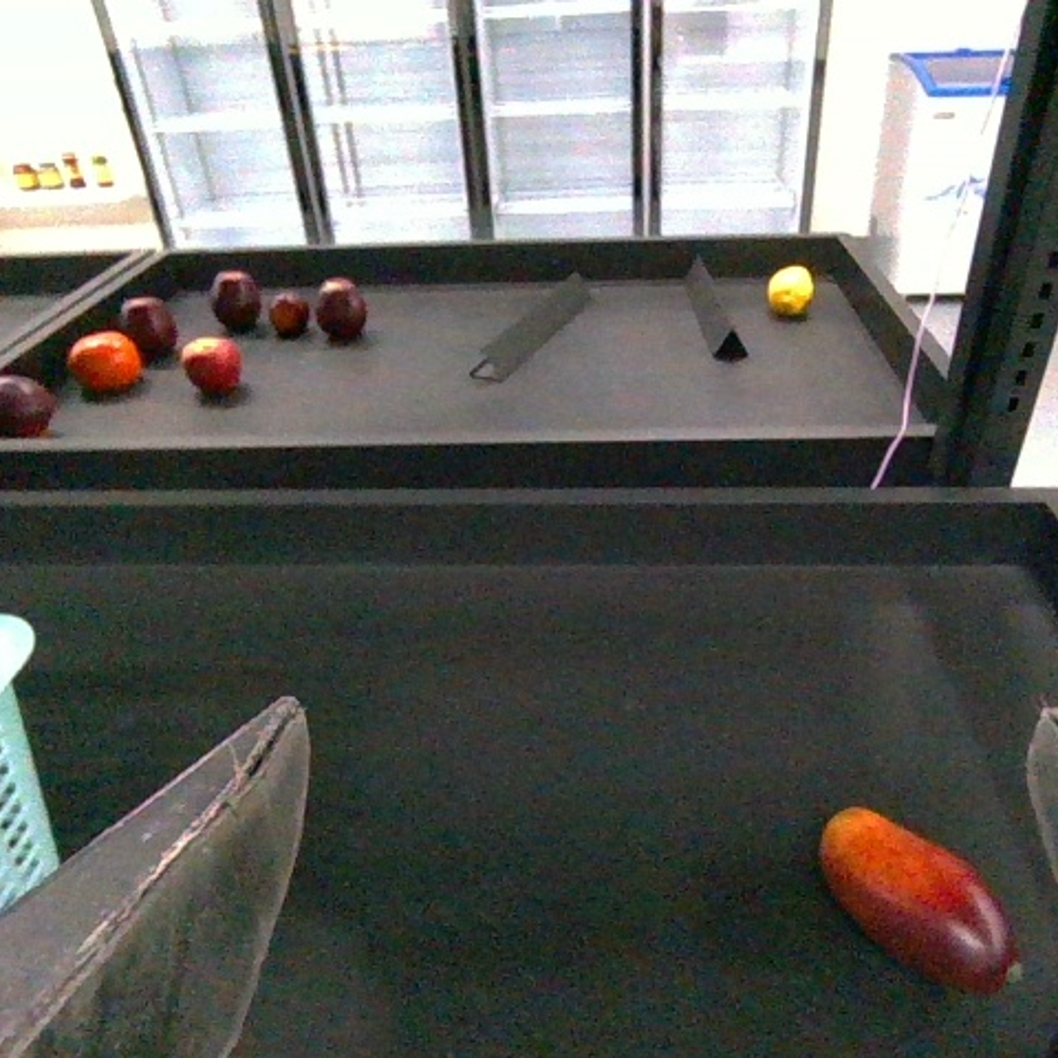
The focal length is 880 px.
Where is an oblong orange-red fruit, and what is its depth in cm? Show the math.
Location: (915, 898)
Edge pixels: (891, 953), (949, 851)
Size in pixels = √((949 - 891)² + (953 - 851)²) = 117 px
True size ≈ 6.5 cm
Depth = focal length · true size / size in pixels = 880 · 6.5 / 117 = 48.9 cm
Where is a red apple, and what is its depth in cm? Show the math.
Location: (210, 362)
Edge pixels: (184, 366), (241, 366)
Size in pixels = 241 - 184 = 57 px
True size ≈ 7.2 cm
Depth = focal length · true size / size in pixels = 880 · 7.2 / 57 = 111.2 cm
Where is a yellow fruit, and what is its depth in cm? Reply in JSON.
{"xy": [794, 287], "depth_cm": 133.5}
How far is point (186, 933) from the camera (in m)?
0.073
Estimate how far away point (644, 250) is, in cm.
150.8
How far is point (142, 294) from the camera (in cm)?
143.2
